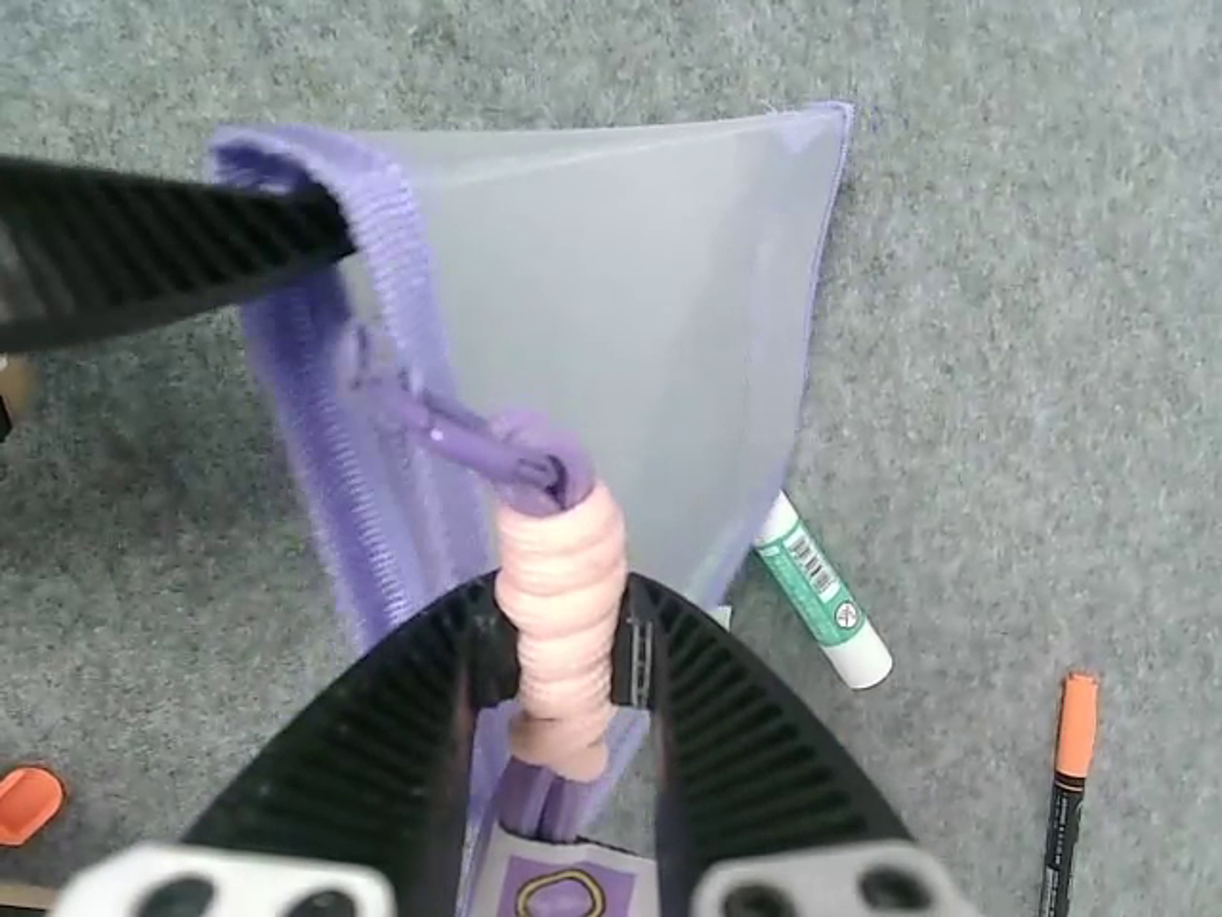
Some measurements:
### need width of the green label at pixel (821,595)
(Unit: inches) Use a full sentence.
In reality, the green label at pixel (821,595) is 0.8 in wide.

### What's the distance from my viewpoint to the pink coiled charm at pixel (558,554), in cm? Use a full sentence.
Measured from the camera, the pink coiled charm at pixel (558,554) is 11.7 cm away.

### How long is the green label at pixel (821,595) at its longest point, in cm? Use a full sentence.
The actual length of the green label at pixel (821,595) is close to 4.6 cm.

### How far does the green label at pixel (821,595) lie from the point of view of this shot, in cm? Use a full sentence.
Looking through the camera, the green label at pixel (821,595) is about 32.0 cm away.

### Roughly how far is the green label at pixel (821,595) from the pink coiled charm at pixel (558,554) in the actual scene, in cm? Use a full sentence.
Measured in 3D, the distance from the green label at pixel (821,595) to the pink coiled charm at pixel (558,554) is 22.5 cm.

